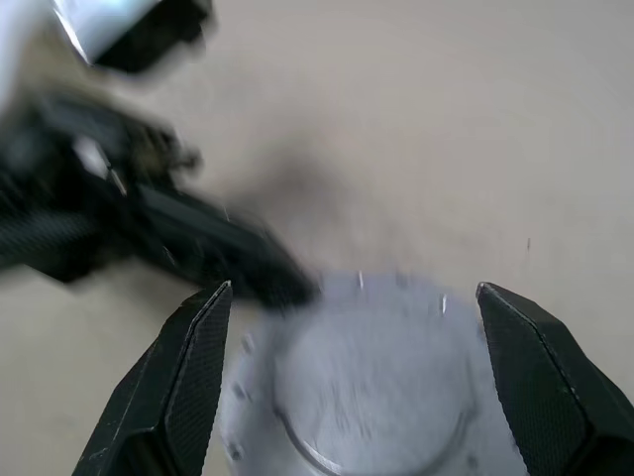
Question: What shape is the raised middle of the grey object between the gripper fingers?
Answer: It is round, like a disc.

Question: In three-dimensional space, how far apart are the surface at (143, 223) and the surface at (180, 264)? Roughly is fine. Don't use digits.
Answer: nineteen millimetres

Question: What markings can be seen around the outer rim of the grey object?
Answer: Small spots or holes

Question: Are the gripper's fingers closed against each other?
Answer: No, there is a wide gap between them.

